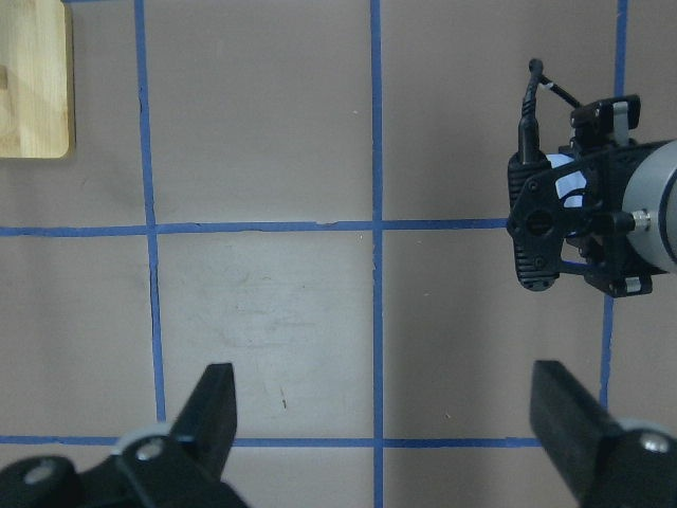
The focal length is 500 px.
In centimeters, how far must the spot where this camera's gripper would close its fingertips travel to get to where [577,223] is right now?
19.3

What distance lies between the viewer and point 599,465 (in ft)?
0.342

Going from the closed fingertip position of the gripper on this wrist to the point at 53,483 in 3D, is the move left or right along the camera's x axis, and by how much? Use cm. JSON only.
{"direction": "left", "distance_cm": 6.5}

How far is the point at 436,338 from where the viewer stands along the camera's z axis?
528 mm

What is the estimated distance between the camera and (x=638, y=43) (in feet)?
1.599

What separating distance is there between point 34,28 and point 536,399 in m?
0.586

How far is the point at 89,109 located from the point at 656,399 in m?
0.673

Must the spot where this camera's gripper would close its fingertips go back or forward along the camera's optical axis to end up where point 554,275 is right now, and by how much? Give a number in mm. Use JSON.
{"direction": "forward", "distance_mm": 140}

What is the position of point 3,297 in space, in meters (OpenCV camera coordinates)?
(-0.377, 0.050, 0.541)

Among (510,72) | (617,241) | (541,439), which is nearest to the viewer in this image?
(541,439)

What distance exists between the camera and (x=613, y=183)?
28.6 cm

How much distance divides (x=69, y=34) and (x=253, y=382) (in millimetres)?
410

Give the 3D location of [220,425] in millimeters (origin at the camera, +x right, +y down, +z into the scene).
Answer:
(-33, 45, 128)

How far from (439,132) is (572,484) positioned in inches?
16.85

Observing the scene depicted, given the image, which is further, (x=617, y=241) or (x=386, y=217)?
(x=386, y=217)

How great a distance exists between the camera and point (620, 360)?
52.3 cm

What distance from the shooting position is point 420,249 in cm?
51.8

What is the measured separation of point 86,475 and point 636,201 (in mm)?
280

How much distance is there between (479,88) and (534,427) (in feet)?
1.389

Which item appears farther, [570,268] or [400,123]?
[400,123]

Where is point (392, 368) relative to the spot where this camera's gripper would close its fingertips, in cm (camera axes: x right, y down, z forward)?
(3.8, 8.7, 37.4)

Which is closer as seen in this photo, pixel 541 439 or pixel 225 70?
pixel 541 439

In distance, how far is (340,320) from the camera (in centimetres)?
53.0

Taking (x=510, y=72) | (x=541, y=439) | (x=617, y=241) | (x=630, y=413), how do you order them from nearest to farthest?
(x=541, y=439), (x=617, y=241), (x=510, y=72), (x=630, y=413)

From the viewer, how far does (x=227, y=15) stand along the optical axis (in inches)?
19.67

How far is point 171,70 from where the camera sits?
1.665 ft

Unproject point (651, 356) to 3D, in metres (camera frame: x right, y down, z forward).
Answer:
(0.321, 0.110, 0.521)
